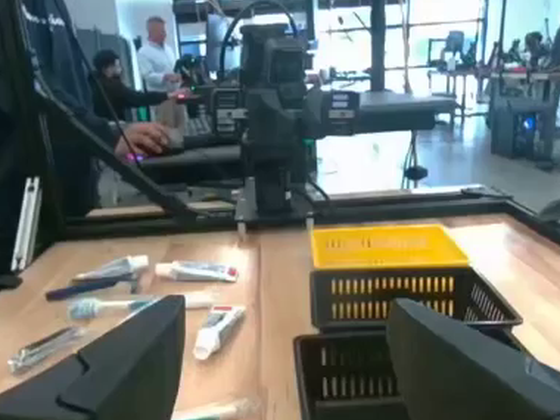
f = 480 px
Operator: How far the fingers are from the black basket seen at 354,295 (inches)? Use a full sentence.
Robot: The gap between the jaw tips and the black basket seen at 354,295 is about 14.5 inches.
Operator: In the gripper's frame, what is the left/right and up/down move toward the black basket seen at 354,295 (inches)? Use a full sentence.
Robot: The alignment correction needed for the black basket seen at 354,295 in the gripper's own frame is 3.5 inches to the right and 6.4 inches down.
